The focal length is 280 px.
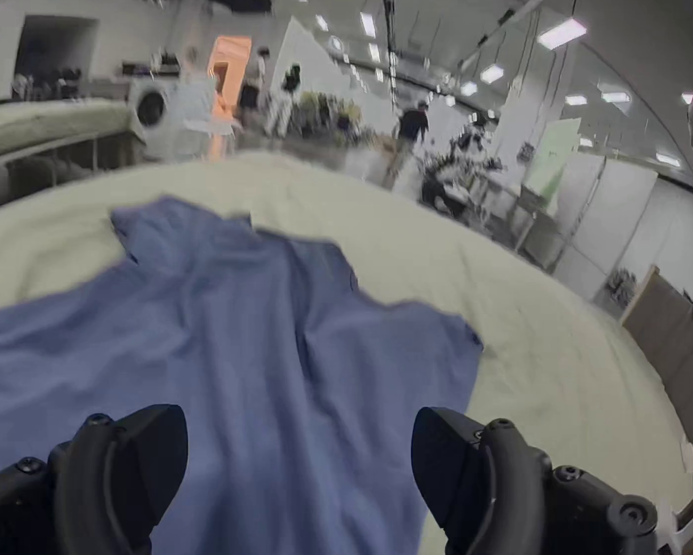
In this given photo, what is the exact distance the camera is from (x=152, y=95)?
1644 mm

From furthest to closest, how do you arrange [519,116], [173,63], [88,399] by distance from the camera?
1. [519,116]
2. [173,63]
3. [88,399]

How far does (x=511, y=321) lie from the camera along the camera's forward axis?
442 millimetres

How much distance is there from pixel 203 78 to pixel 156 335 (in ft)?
8.71

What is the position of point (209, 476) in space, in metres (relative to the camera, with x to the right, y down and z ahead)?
(-0.069, 0.107, 0.114)

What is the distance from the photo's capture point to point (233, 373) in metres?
0.17

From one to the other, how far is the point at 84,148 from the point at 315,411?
1661 millimetres

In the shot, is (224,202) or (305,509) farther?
(224,202)

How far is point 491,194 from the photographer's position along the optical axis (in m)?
4.01

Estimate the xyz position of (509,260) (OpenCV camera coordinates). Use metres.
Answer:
(0.555, -0.059, 0.872)

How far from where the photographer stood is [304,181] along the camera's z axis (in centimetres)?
70.6

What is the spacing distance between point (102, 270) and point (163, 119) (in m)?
2.38

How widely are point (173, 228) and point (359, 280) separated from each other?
9.20 inches

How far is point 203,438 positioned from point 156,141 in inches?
102.83

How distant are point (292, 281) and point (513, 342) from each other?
34.0cm

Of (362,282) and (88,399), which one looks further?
(362,282)

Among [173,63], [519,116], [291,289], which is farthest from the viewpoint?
[519,116]

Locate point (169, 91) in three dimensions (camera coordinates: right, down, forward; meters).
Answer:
(-1.345, -1.521, 1.628)

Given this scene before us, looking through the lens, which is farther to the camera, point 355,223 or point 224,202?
point 355,223

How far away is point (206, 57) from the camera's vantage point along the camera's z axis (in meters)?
5.20

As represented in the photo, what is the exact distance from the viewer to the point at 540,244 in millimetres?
3604

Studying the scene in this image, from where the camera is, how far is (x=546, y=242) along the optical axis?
3453 mm

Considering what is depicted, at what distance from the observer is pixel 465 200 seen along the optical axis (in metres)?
3.80
